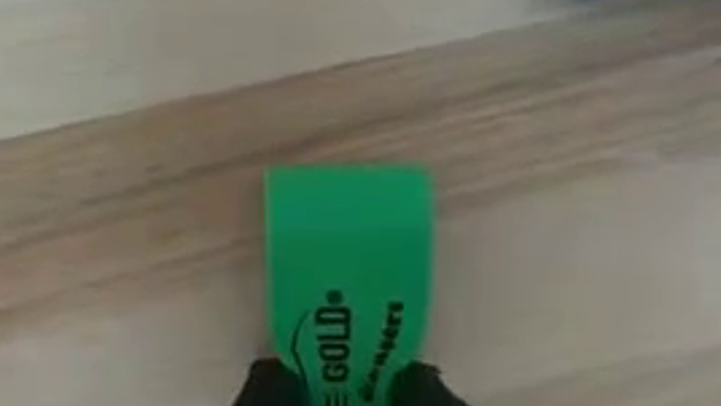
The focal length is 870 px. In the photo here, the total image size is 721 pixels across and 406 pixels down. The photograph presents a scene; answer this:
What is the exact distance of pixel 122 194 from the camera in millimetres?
93

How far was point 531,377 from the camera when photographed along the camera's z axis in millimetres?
107

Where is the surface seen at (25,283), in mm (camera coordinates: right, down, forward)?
(-37, 9, 94)

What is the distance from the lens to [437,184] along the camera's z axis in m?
0.099

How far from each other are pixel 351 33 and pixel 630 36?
3.1cm

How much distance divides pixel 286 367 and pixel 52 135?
36mm

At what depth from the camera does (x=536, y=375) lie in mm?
107

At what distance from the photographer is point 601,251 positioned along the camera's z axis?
10.5 centimetres

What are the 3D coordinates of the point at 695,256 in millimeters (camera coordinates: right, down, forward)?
(39, 7, 107)

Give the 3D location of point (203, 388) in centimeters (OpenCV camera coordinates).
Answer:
(-1.9, 2.2, 10.0)

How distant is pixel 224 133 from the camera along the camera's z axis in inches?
3.69

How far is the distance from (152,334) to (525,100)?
1.95 inches

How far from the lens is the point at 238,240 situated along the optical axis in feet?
0.317

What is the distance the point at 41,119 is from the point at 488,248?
0.170 ft

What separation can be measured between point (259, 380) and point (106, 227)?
0.078ft

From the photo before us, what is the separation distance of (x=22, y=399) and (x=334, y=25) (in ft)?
0.181

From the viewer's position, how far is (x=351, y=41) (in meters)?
0.094

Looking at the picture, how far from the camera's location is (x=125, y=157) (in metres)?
0.092
